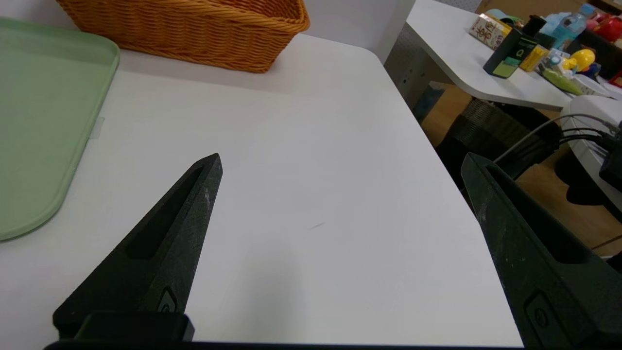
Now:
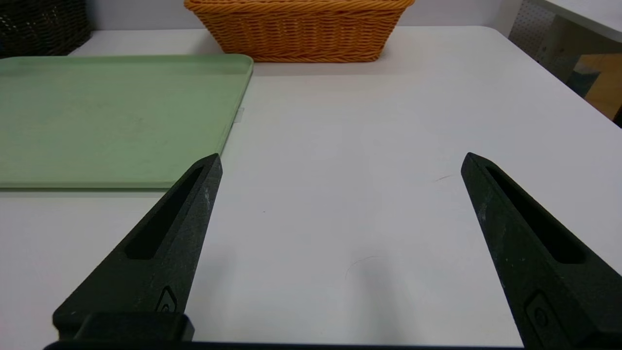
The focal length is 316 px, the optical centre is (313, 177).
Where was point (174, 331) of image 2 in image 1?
on the gripper
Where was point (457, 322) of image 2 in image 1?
out of view
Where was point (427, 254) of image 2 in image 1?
[296, 311]
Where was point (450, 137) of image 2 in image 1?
[327, 177]
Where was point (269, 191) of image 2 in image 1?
hidden
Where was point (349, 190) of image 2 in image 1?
[227, 238]
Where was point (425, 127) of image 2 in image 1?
[306, 163]
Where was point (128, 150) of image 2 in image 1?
out of view
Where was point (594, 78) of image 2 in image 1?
[441, 93]
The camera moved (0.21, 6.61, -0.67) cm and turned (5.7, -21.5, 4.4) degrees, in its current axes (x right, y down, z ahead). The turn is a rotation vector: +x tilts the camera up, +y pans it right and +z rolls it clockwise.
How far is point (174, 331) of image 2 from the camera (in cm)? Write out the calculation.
Same point in image 1: it moves with the camera, so can't triangulate
Depth ≈ 5.5 cm
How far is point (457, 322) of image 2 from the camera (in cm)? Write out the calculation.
Same point in image 1: out of view, so can't triangulate
Depth ≈ 18.0 cm
